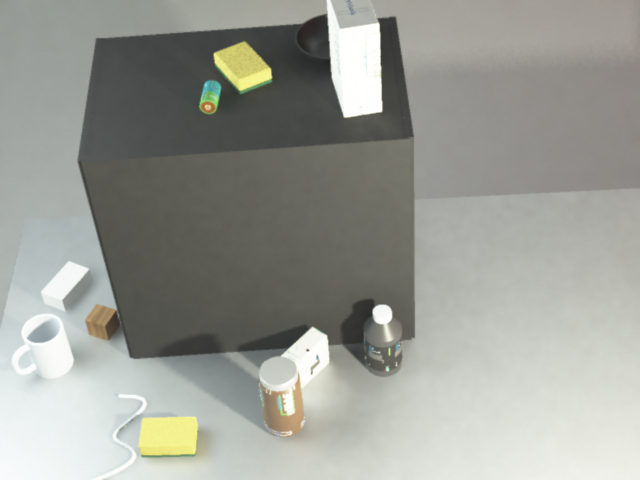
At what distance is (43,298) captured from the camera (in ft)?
7.26

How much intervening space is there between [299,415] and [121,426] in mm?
303

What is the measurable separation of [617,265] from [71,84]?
6.669 feet

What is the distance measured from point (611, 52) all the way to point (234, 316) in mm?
2011

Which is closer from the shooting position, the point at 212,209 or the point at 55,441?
the point at 212,209

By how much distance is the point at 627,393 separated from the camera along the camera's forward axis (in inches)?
78.90

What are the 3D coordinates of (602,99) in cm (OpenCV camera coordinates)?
(81.4, -40.5, 348.4)

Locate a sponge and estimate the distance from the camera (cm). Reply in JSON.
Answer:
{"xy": [168, 437], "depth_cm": 195.6}

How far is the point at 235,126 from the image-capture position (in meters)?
1.83

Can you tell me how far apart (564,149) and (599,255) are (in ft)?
3.80

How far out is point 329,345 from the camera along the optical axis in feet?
6.94

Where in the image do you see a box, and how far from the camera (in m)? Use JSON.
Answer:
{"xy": [309, 354], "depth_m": 2.018}

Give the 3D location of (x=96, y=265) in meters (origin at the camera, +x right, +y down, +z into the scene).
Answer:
(-0.423, 0.048, 2.286)

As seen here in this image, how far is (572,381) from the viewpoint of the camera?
6.654 ft

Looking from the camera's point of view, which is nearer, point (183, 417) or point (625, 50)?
point (183, 417)

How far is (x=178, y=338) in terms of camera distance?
2084 millimetres

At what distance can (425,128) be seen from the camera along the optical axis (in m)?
3.44

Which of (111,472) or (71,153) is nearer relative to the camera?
(111,472)

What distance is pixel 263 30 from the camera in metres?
2.00
